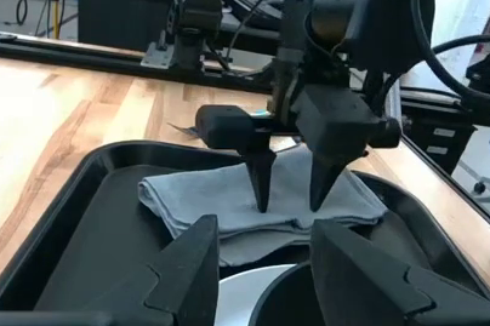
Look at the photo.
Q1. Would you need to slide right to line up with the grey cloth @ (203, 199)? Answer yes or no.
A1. no

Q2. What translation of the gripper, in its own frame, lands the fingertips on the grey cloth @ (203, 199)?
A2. left: 3.7 cm / down: 10.4 cm / forward: 24.1 cm

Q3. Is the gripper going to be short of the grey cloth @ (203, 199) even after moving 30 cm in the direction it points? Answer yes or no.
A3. no

